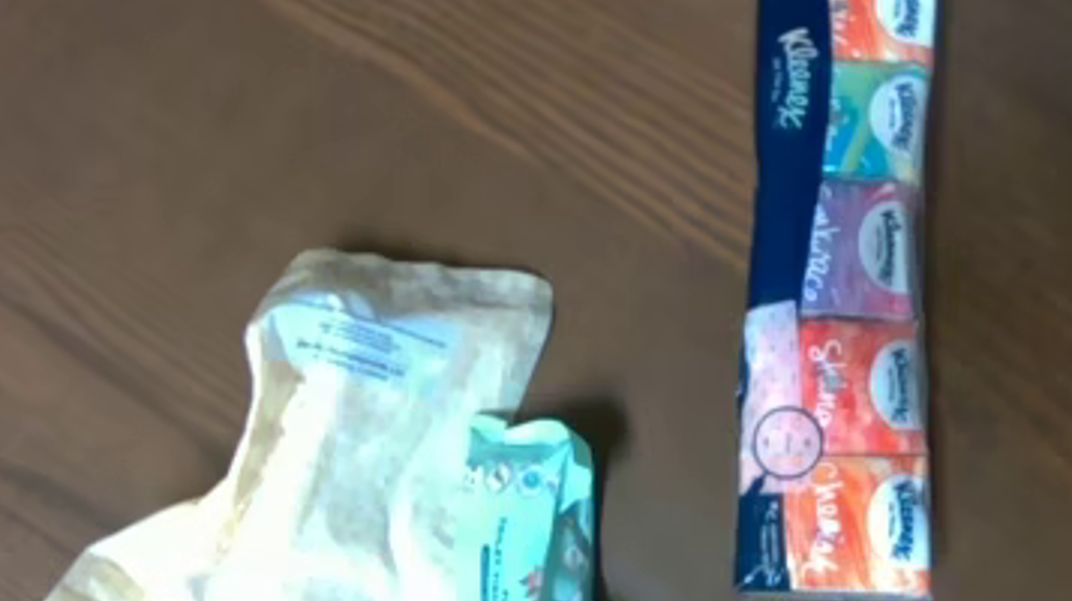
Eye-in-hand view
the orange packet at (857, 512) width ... 0.05 m.
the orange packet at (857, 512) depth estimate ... 0.37 m.
